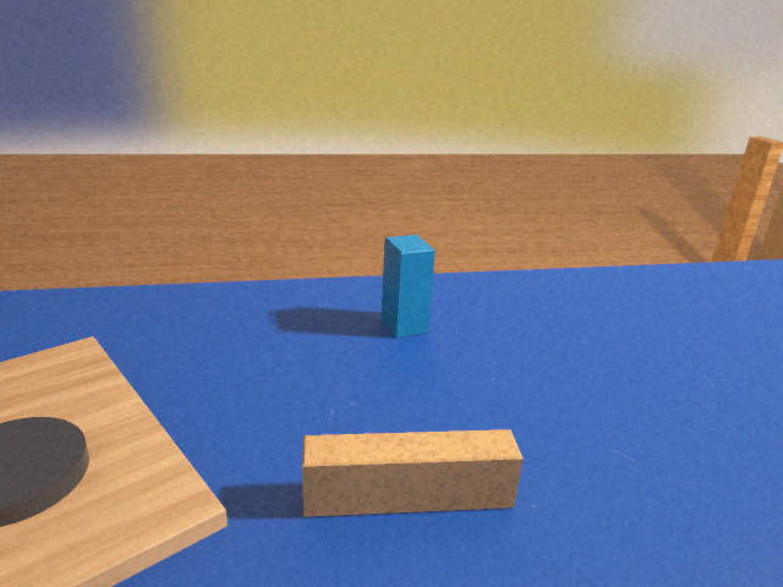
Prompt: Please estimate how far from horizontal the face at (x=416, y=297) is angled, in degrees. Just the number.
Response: 90

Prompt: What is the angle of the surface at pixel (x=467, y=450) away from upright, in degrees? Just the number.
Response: 90

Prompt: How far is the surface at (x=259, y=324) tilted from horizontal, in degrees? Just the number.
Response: 0

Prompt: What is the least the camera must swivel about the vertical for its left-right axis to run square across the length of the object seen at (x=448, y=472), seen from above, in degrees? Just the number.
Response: 83

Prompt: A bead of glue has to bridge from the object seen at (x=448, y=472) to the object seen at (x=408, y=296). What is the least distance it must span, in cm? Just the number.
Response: 12

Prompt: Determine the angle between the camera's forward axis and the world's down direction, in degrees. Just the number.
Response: 64

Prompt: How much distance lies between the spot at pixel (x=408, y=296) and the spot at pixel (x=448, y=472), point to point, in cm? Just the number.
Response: 14

